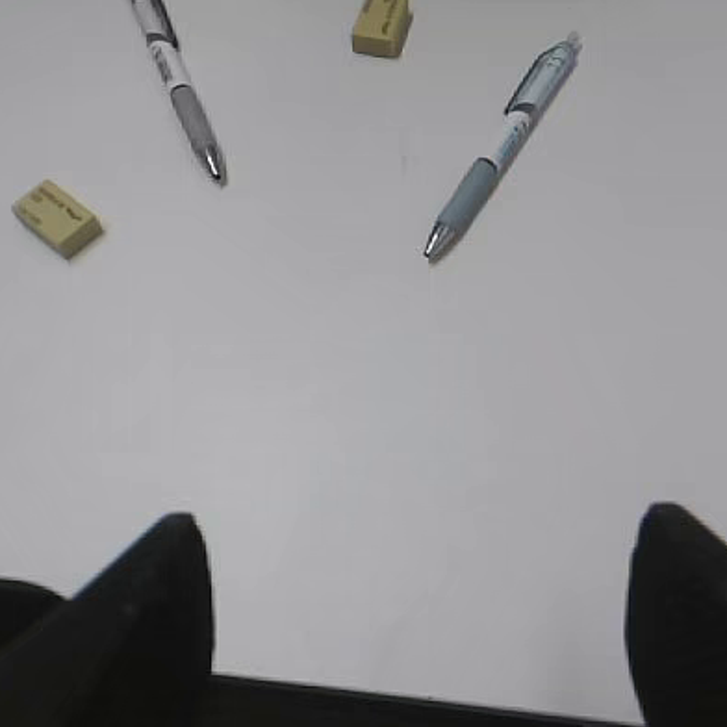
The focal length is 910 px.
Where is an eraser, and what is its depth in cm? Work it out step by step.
Pixel: (63, 223)
Edges: (30, 194), (88, 244)
Span in pixels = √((88 - 30)² + (244 - 194)²) = 77 px
Physical span ≈ 3.3 cm
Distance from the camera = focal length × physical span / span in pixels = 910 × 3.3 / 77 = 39.0 cm
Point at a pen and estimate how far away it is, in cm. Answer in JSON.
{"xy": [553, 65], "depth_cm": 42.7}
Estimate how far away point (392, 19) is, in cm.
43.8
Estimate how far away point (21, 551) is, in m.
0.334
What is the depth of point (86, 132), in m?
0.424
